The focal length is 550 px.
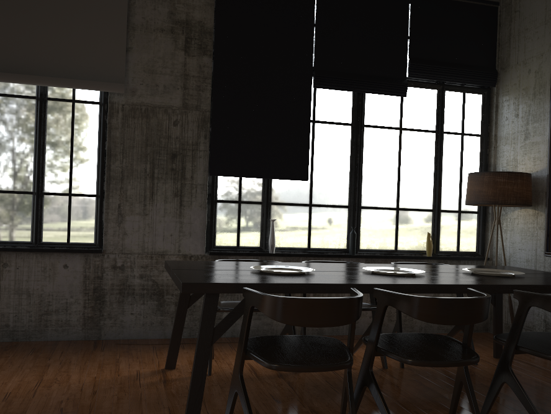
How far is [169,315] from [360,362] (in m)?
2.22

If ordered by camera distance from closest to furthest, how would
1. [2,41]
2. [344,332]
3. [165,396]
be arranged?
[165,396] < [2,41] < [344,332]

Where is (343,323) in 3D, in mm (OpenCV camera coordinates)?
(400, 685, 3230)

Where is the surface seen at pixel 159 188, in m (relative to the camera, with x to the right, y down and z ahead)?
(-1.32, -0.21, 6.24)

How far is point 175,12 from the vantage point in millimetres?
6302

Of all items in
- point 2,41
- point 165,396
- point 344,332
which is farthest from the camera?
point 344,332

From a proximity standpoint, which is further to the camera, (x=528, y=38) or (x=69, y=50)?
(x=528, y=38)

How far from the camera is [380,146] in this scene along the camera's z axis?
707cm

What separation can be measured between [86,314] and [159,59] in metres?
2.96

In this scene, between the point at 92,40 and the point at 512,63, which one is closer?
the point at 92,40

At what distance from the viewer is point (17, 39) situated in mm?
5830

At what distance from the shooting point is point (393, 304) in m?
3.54

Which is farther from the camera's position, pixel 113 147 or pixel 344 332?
pixel 344 332

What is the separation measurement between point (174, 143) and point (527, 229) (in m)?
4.38

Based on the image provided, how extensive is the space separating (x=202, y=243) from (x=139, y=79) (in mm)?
1990

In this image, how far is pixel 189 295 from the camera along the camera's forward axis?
197 inches

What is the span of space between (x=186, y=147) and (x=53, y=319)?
2.39 meters

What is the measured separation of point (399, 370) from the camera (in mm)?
5325

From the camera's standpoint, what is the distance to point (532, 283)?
427 centimetres

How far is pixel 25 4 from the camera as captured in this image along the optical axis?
19.2 feet

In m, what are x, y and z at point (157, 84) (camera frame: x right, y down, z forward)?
(-1.34, -1.39, 6.24)

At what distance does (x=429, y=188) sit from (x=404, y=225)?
1.99 ft

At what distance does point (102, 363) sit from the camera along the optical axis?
5.14m
